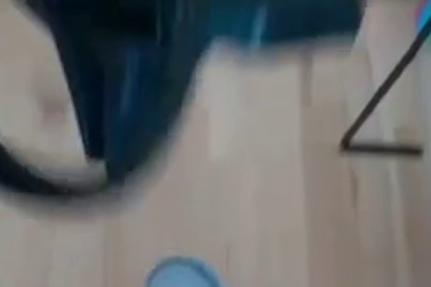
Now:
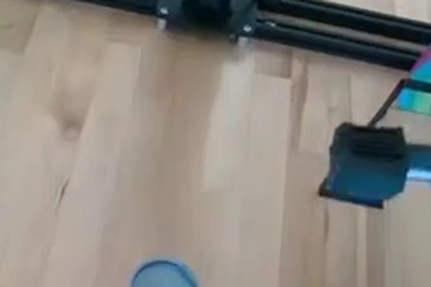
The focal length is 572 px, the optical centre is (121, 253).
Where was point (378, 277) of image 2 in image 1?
[418, 238]
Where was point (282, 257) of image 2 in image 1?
[308, 231]
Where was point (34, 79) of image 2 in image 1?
[6, 62]
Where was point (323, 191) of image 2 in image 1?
[347, 145]
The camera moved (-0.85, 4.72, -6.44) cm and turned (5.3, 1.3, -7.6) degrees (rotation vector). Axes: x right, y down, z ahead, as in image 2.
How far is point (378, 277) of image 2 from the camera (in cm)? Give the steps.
Same point in image 1: (418, 238)
Lens distortion: small
Corrected for the turn = (418, 238) rotated by (-5.3, -1.3, 7.6) degrees = (399, 329)
Parallax in y = 329 - 277 = 52 px
Pixels from centre = 329 - 253 = 76 px
Depth = (focal length * move down - pixels from centre * move ahead) / parallax = (572 * 4.72 - 76 * (-6.44)) / 52 = (2699.84 - (-489.44)) / 52 = 3189.28 / 52 = 61.3 cm
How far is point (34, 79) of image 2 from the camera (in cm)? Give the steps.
Same point in image 1: (6, 62)
Lens distortion: small
Corrected for the turn = (6, 62) rotated by (-5.3, -1.3, 7.6) degrees = (18, 104)
Parallax in y = 104 - 79 = 25 px
Pixels from centre = 104 - 253 = -149 px
Depth = (focal length * move down - pixels from centre * move ahead) / parallax = (572 * 4.72 - (-149) * (-6.44)) / 25 = (2699.84 - 959.56) / 25 = 1740.28 / 25 = 69.6 cm
